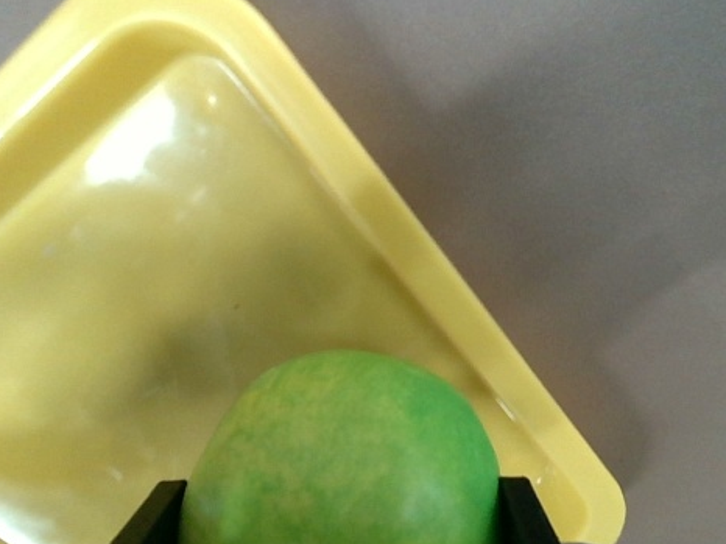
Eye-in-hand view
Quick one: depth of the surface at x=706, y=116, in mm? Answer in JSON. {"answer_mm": 179}
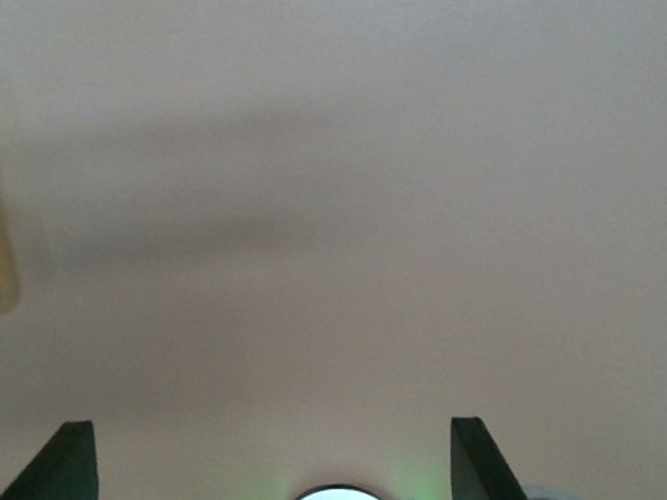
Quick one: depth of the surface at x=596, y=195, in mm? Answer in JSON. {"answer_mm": 605}
